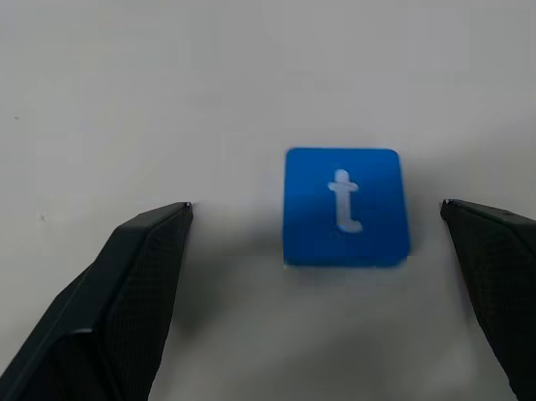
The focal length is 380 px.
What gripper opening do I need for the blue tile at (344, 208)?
3.3 cm
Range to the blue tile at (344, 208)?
10.4 cm
